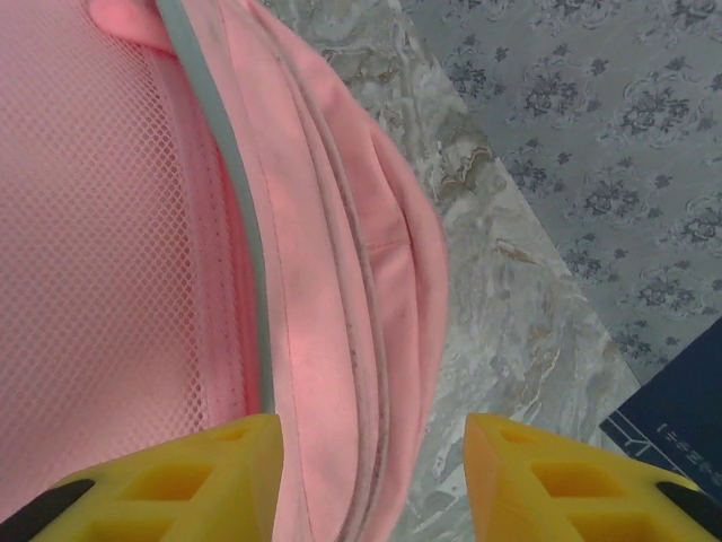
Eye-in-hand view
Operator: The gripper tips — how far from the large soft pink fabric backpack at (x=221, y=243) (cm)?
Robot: Distance is 7.5 centimeters.
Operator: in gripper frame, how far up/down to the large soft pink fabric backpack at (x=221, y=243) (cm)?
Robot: It's 2.1 centimeters up in the gripper's frame.
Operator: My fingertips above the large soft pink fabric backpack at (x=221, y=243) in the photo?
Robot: No.
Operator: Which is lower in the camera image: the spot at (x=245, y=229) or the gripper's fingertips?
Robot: In the camera image, the gripper's fingertips appear lower than the spot at (x=245, y=229).
